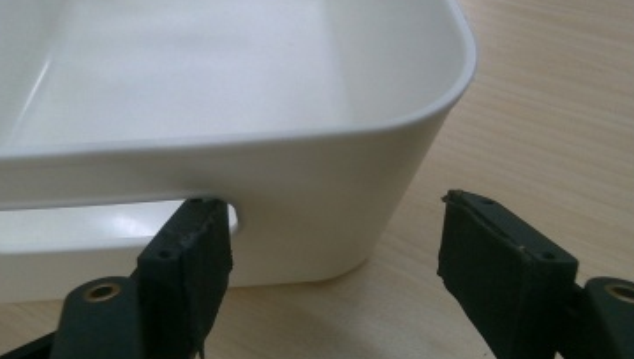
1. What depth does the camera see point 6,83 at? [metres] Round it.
I'd say 0.20 metres.
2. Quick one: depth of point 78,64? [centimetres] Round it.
About 23 centimetres.
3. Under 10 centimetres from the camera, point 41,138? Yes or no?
No.
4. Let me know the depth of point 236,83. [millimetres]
Roughly 225 millimetres from the viewpoint.
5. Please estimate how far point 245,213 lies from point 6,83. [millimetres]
Around 193 millimetres.
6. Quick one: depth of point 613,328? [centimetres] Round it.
I'd estimate 6 centimetres.
